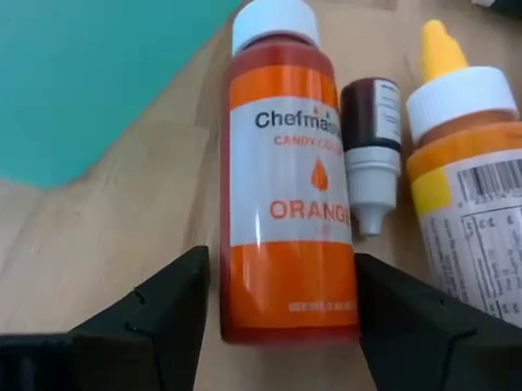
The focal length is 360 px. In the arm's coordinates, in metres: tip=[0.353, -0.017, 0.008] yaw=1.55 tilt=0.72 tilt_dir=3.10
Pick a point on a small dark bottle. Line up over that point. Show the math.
Small dark bottle: at (371, 143)
Where the gripper would land: (280, 264)
Gap right in the picture ≈ 0.027 m
Gap up in the picture ≈ 0.034 m
Picture right, in the arm's axes = (cos(yaw), sin(yaw)) = (cos(1.55), sin(1.55)) = (0.021, 1.000)
Picture up, in the arm's axes = (-sin(yaw), cos(yaw)) = (-1.000, 0.021)
Move = gap right × picture right + gap up × picture up = 0.027 × (0.021, 1.000) + 0.034 × (-1.000, 0.021) = (-0.033, 0.028) m
New position = tip + move = (0.353, -0.017) + (-0.033, 0.028) = (0.320, 0.011) m
Length of the move = √((-0.033)² + 0.028²) = 0.043 m
Already lined up (within 0.02 m)? 0.043 ≥ 0.02, so no
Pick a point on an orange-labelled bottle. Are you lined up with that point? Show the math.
Orange-labelled bottle: at (286, 198)
Where the gripper would land: (280, 264)
Gap right in the picture ≈ 0.000 m
Gap up in the picture ≈ 0.011 m
Picture right, in the arm's axes = (cos(yaw), sin(yaw)) = (cos(1.55), sin(1.55)) = (0.021, 1.000)
Picture up, in the arm's axes = (-sin(yaw), cos(yaw)) = (-1.000, 0.021)
Move = gap right × picture right + gap up × picture up = 0.000 × (0.021, 1.000) + 0.011 × (-1.000, 0.021) = (-0.011, 0.000) m
New position = tip + move = (0.353, -0.017) + (-0.011, 0.000) = (0.342, -0.017) m
Length of the move = √((-0.011)² + 0.000²) = 0.011 m
Lined up (within 0.02 m)? 0.011 < 0.02, so yes
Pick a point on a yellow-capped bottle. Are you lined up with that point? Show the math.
Yellow-capped bottle: at (491, 209)
Where the gripper would land: (280, 264)
Gap right in the picture ≈ 0.049 m
Gap up in the picture ≈ 0.008 m
Picture right, in the arm's axes = (cos(yaw), sin(yaw)) = (cos(1.55), sin(1.55)) = (0.021, 1.000)
Picture up, in the arm's axes = (-sin(yaw), cos(yaw)) = (-1.000, 0.021)
Move = gap right × picture right + gap up × picture up = 0.049 × (0.021, 1.000) + 0.008 × (-1.000, 0.021) = (-0.007, 0.049) m
New position = tip + move = (0.353, -0.017) + (-0.007, 0.049) = (0.346, 0.032) m
Length of the move = √((-0.007)² + 0.049²) = 0.049 m
Lined up (within 0.02 m)? 0.049 ≥ 0.02, so no
